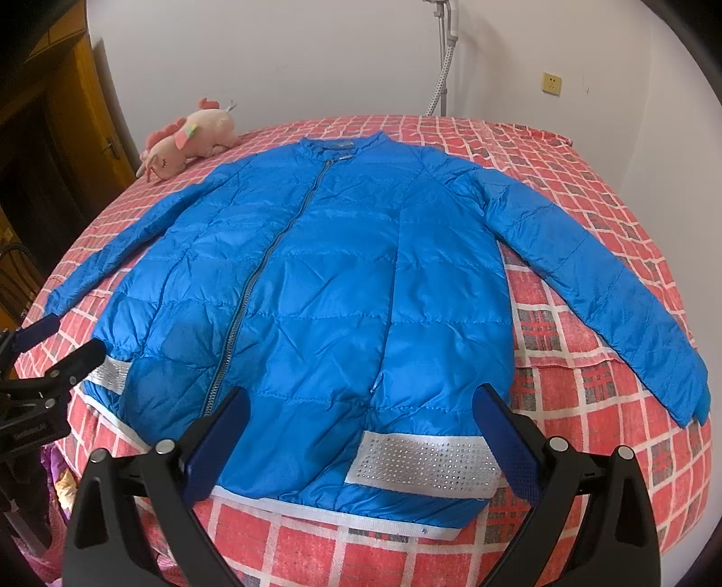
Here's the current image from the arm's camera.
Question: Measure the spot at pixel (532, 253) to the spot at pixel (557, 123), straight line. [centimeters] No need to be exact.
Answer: It comes to 112 centimeters.

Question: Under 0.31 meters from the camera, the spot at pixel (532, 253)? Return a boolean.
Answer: True

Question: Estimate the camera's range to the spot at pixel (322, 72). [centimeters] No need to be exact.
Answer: Looks like 83 centimeters.

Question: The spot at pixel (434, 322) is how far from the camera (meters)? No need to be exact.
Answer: 0.20 meters, roughly.

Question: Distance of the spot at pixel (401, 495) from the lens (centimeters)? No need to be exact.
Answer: 13 centimeters from the camera.

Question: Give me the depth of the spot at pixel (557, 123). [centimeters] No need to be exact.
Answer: It's 76 centimeters away.

